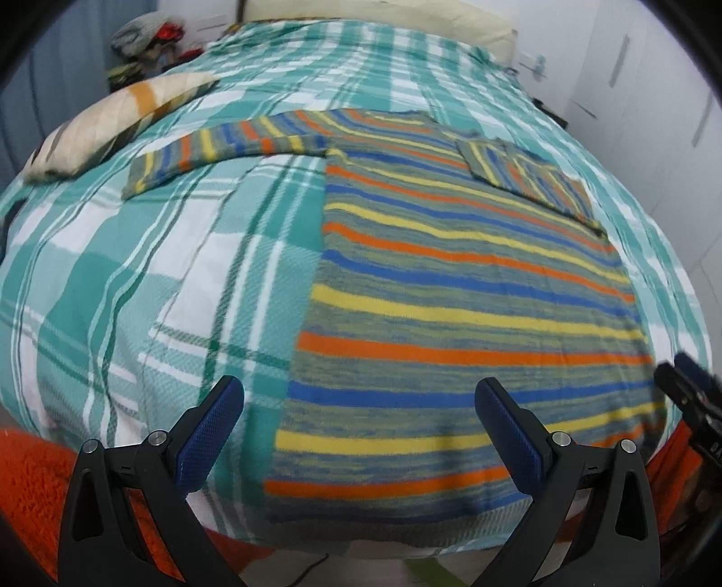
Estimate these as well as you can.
Query: Say the depth of the spot at (525, 457). Use a full sentence.
Result: As far as I can tell, the spot at (525, 457) is 62 millimeters from the camera.
Query: Is the striped sweater @ (456, 289) in front of the spot at (490, 133), as seen from the camera? Return a boolean.
Result: True
Query: What's the length of the vector from the spot at (525, 457) to the striped sweater @ (456, 289)? Use a full sentence.
Result: The vector from the spot at (525, 457) to the striped sweater @ (456, 289) has a length of 132 millimeters.
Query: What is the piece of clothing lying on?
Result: A bed with a plaid cover.
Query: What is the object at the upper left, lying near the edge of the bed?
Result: It is a pillow or cushion.
Query: Camera distance of the spot at (135, 167)? Use a full sentence.
Result: From the viewpoint of this photo, the spot at (135, 167) is 229 millimeters away.
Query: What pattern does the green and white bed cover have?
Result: It has a plaid pattern of crossing bands and lines.
